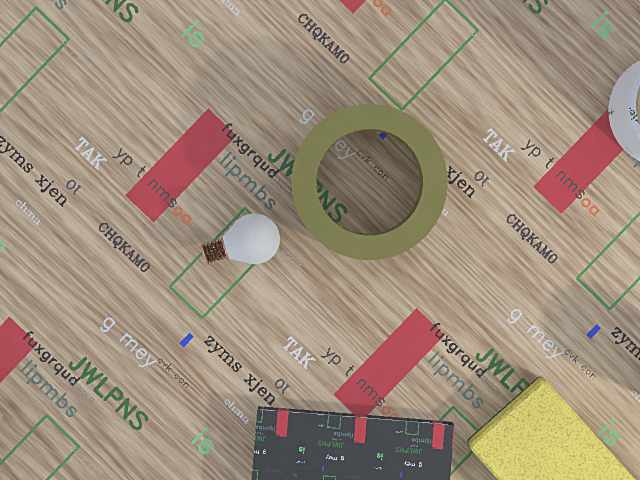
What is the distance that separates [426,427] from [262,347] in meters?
0.134

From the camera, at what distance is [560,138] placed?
1434 mm

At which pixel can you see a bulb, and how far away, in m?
[245, 241], 1.401 m

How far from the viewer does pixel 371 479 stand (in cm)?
142.0

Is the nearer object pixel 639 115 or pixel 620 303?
pixel 639 115

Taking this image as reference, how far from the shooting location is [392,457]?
1420mm

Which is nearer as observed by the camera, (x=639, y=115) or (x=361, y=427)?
(x=639, y=115)

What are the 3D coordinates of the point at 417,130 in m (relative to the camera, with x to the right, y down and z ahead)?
(0.069, -0.078, 1.386)

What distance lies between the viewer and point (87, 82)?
1433 millimetres

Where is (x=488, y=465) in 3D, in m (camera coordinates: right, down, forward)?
(0.122, 0.163, 1.413)

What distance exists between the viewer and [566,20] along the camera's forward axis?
1.432m

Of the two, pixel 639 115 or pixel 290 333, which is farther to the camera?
pixel 290 333

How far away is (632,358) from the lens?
143.9 centimetres

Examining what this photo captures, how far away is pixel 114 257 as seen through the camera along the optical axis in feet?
4.715

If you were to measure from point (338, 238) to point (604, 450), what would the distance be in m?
0.247

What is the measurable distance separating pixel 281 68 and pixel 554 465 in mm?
351

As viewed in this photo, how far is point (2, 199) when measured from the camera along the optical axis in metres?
1.436

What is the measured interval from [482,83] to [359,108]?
10.5 centimetres
